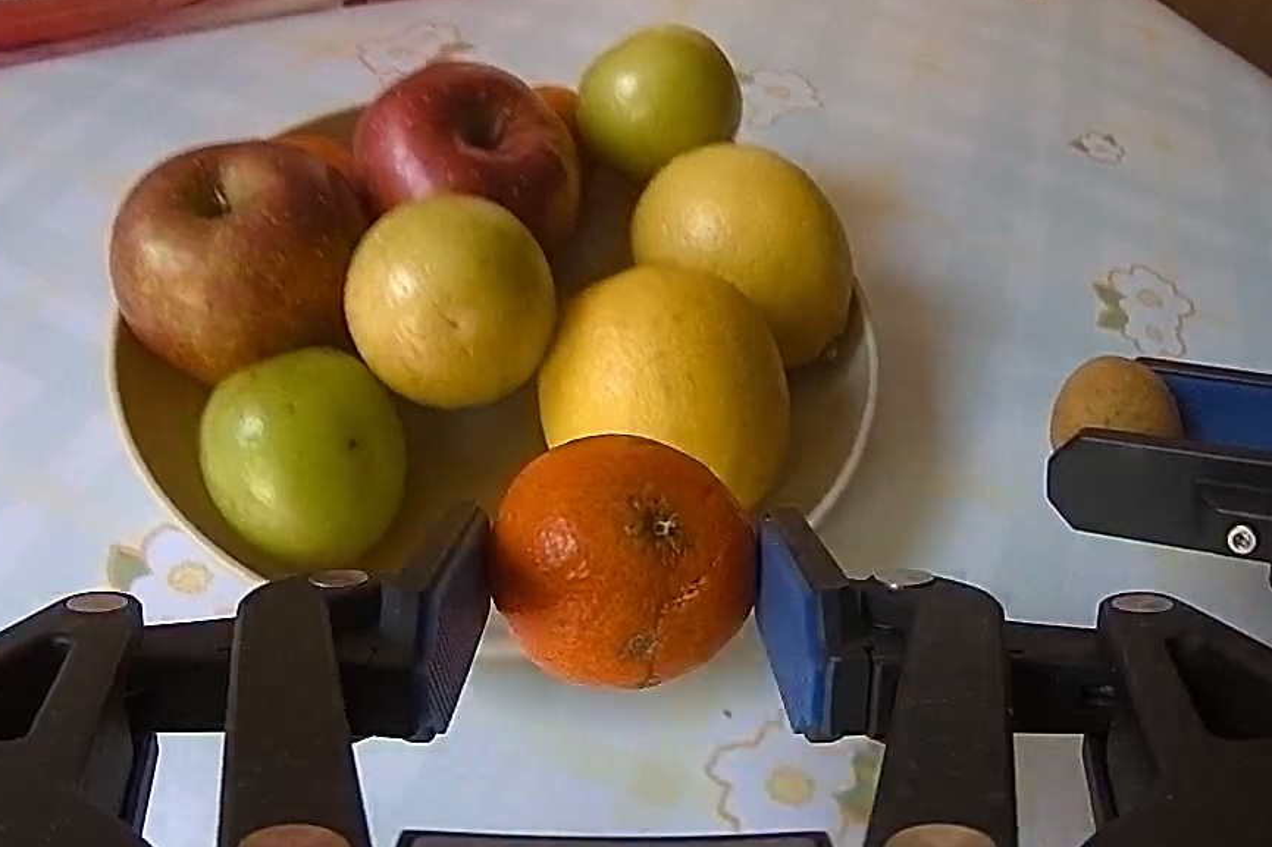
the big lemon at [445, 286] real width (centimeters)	4.4
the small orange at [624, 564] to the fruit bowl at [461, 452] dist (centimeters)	14.0
